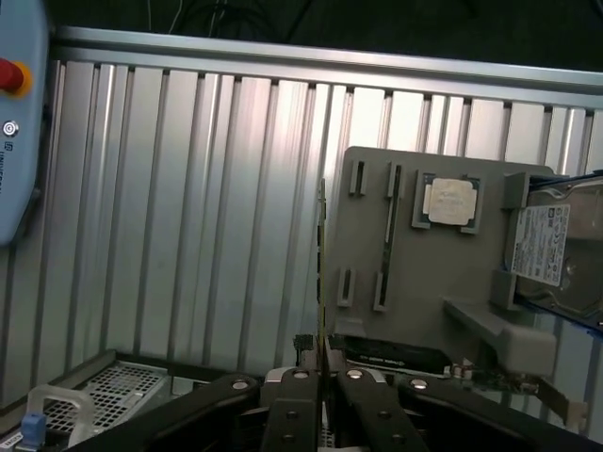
Looking through the camera, the spot at pixel <403, 32> is about 113.4 centimetres away.
Of the spot at pixel <482, 147> and the spot at pixel <490, 379>, the lower depth value goes to the spot at pixel <490, 379>.
The spot at pixel <134, 327> has a depth from the camera of 40.4 centimetres.
The spot at pixel <44, 88> lies at roughly 38.1 centimetres from the camera.
The spot at pixel <278, 274> lies at roughly 39.2 centimetres from the camera.
